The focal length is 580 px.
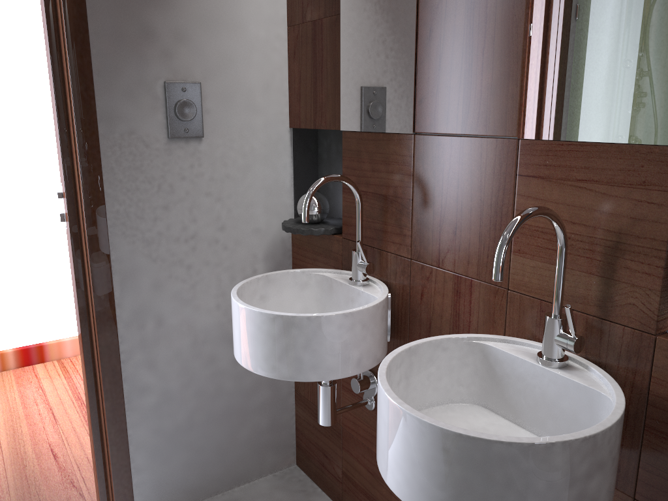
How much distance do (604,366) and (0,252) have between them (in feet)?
9.47

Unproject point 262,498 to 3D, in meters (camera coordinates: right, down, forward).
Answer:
(-0.25, 0.87, 2.04)

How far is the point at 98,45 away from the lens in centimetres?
157

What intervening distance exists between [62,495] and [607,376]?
1887 mm

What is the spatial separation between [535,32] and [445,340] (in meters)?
0.63

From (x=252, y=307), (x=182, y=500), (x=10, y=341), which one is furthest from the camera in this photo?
(x=10, y=341)

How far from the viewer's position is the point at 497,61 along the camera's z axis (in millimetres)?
1183

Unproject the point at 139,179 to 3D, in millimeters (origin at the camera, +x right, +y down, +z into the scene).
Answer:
(-570, -207, 1694)

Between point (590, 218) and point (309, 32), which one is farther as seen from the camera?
point (309, 32)

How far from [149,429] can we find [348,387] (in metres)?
0.66

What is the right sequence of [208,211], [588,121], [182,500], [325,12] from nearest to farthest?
1. [588,121]
2. [325,12]
3. [208,211]
4. [182,500]

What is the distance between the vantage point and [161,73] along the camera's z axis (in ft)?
5.48

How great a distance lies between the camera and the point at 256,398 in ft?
6.79

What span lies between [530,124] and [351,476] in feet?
4.22

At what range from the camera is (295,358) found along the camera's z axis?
136 centimetres

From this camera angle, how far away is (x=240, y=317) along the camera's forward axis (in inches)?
56.1

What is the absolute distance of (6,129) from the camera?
9.34ft

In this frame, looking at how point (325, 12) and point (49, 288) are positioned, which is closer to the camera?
point (325, 12)

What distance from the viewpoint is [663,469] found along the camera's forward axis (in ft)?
3.29

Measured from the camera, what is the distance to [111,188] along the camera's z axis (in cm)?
165

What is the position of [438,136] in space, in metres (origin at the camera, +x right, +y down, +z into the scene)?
(0.24, -0.27, 1.35)

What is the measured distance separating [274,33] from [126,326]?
1023 mm

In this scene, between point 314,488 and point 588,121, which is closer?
point 588,121
